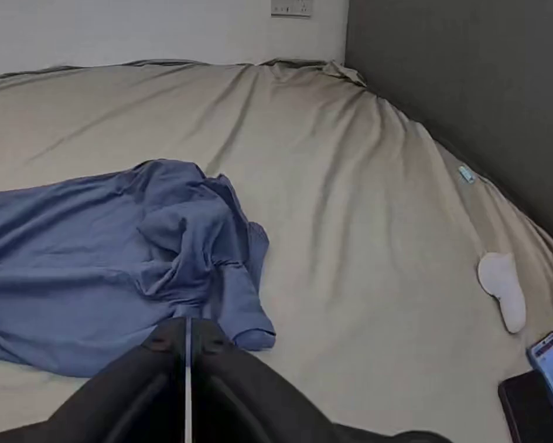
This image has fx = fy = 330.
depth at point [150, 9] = 1050 millimetres
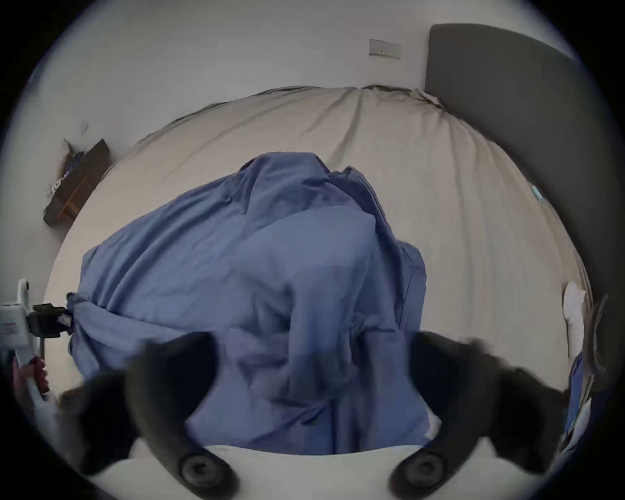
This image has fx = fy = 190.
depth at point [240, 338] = 169 millimetres
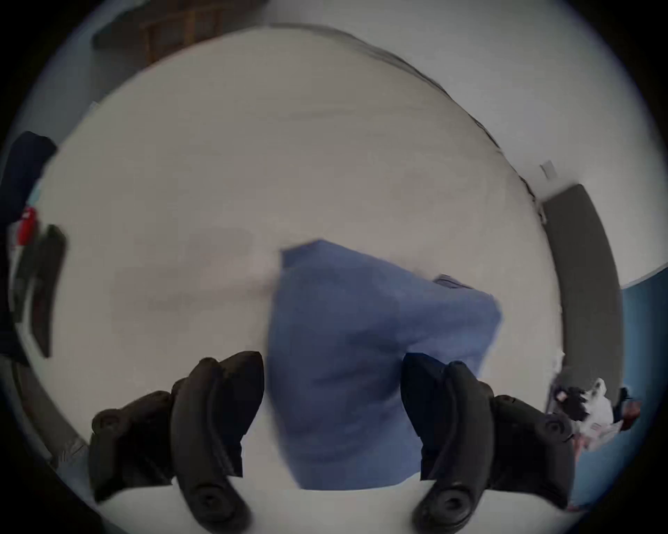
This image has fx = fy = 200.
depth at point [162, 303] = 126 millimetres
